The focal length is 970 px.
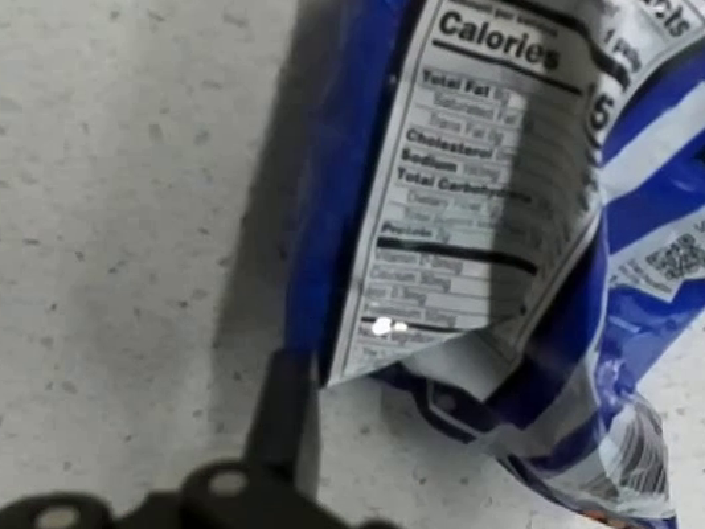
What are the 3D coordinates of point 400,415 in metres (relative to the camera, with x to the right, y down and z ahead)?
(0.012, 0.038, 0.242)

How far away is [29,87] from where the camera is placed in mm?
203

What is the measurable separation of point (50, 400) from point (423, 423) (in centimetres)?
9.1

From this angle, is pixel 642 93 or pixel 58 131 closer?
pixel 642 93

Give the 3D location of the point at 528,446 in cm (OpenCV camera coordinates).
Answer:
(3.7, 3.9, 20.3)

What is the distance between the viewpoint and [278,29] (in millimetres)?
200

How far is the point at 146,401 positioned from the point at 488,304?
0.308ft

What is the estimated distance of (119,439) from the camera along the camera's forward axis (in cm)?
24.0

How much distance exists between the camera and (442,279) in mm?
184

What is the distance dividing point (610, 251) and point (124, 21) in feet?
0.353

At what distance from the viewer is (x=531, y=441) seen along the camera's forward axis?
0.200 m

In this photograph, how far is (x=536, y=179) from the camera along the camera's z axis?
6.88 inches

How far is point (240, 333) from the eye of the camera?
23.0 cm

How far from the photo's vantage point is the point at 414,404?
9.49 inches

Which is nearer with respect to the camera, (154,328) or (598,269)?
(598,269)

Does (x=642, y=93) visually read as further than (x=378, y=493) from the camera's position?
No

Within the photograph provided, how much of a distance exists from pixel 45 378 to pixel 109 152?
5.9cm
